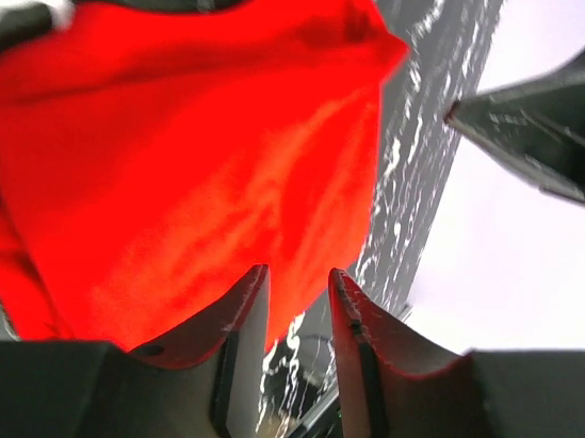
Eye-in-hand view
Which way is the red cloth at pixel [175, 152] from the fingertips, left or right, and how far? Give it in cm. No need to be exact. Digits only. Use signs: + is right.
-5
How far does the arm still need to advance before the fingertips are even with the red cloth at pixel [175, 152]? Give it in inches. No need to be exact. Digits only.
2
